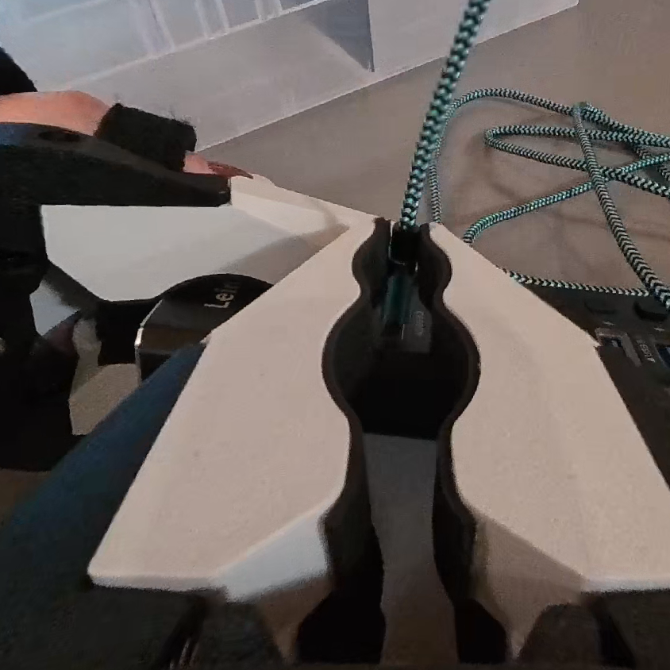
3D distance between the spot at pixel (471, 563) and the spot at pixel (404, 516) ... 0.104 meters.
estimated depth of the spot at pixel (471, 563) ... 0.074 meters.
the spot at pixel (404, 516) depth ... 0.175 meters.
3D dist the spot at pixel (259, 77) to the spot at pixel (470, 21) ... 0.187 meters.
